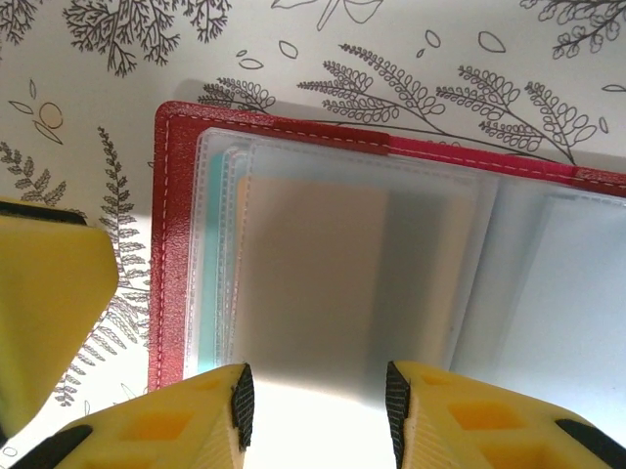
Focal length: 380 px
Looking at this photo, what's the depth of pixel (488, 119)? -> Estimated at 9.1 centimetres.
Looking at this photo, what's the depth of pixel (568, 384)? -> Estimated at 9.7 centimetres.
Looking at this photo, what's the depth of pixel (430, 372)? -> Estimated at 8.2 centimetres.
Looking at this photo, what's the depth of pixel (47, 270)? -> Estimated at 6.8 centimetres.
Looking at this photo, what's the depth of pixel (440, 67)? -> Estimated at 9.0 centimetres.
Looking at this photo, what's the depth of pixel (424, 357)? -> Estimated at 10.5 centimetres.
